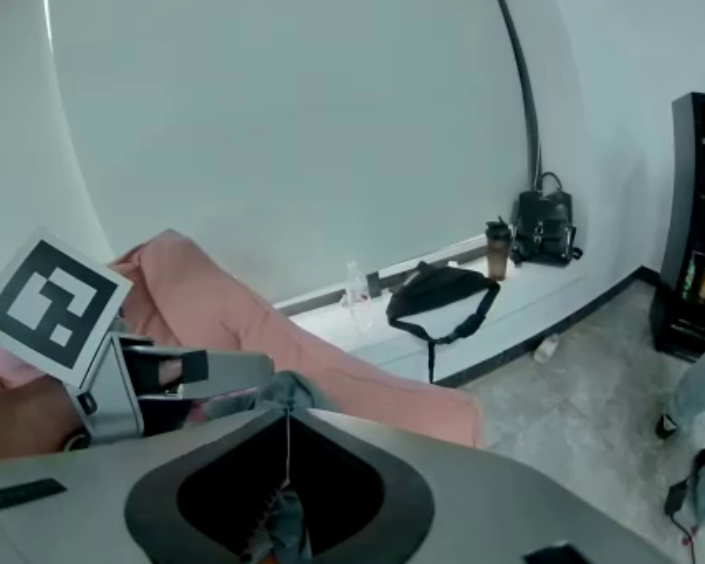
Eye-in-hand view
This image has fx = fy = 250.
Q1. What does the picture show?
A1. A gripper camera's view of a room with a pink padded surface, and a white ledge holding a clear bottle, a black waist bag, a brown drink cup and a black backpack.

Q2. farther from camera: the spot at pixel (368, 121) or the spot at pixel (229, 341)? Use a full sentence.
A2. Measured from the camera, the farther of the spot at pixel (368, 121) and the spot at pixel (229, 341) is the spot at pixel (368, 121).

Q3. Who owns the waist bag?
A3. Can't tell from the photo

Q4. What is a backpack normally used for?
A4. Carrying belongings

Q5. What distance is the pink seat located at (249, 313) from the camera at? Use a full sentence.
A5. Seen from the camera, the pink seat located at (249, 313) lies at a depth of 44.3 centimeters.

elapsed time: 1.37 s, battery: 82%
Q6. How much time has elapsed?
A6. The elapsed time is 1.37 s.

